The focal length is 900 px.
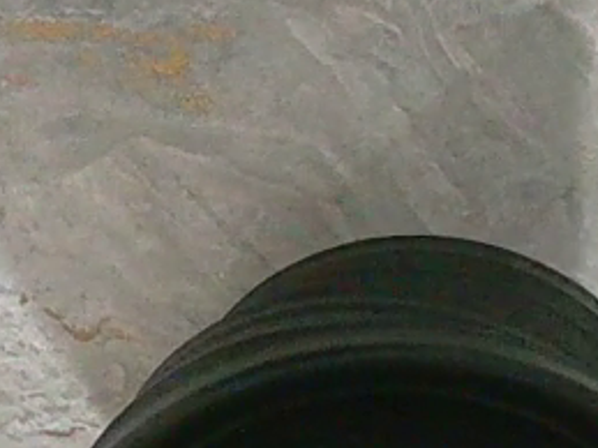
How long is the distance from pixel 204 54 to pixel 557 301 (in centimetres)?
6.7

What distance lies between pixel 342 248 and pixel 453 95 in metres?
0.030

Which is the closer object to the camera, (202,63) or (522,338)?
(522,338)

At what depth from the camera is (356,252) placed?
0.143 meters

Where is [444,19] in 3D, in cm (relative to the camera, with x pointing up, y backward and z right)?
(3.1, -13.7, 2.2)

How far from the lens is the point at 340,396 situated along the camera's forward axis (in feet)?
0.298

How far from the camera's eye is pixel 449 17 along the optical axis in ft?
0.449

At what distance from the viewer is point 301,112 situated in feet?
0.475

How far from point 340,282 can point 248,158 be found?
3.0 centimetres

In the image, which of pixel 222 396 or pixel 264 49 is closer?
pixel 222 396

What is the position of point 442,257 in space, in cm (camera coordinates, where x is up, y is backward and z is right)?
(-0.5, -13.6, 2.2)

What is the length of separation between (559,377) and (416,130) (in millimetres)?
60

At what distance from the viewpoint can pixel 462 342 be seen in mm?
92

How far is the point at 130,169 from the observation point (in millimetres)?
153

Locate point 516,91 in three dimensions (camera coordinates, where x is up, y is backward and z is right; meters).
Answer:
(0.020, -0.137, 0.033)

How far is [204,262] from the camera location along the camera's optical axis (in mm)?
154

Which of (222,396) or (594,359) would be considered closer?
(222,396)

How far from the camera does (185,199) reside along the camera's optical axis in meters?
0.152

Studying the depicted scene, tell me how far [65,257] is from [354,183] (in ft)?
0.171

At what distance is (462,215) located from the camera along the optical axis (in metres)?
0.143

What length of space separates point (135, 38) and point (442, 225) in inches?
2.24
